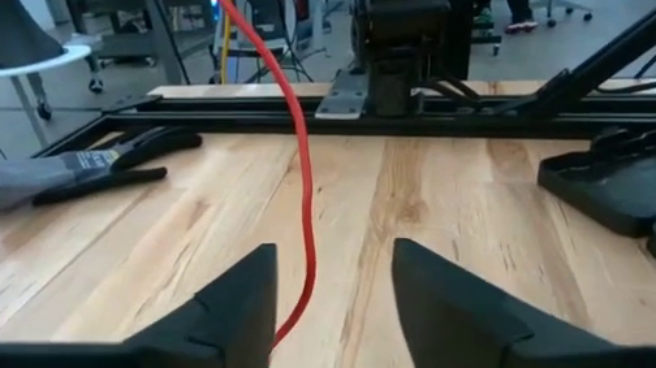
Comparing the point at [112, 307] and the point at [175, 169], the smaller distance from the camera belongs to the point at [112, 307].
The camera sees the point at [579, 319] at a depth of 9.6 inches.
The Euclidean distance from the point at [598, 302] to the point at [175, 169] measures 14.8 inches.
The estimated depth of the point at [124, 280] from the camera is 11.5 inches.
